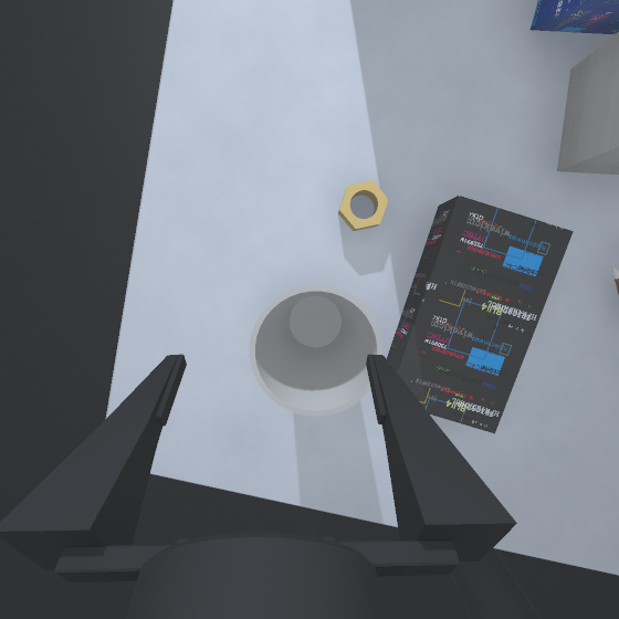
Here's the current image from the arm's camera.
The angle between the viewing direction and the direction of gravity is 7 degrees.
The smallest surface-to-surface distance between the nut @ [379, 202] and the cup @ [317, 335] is 0.052 meters.
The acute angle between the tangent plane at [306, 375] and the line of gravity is 6 degrees.
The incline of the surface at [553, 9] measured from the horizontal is 90 degrees.
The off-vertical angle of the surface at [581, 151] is 0 degrees.
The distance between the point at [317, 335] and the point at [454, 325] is 0.103 meters.
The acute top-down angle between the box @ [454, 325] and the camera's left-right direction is 73 degrees.
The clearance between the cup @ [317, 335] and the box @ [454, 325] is 0.037 meters.
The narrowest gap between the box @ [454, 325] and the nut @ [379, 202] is 0.041 meters.
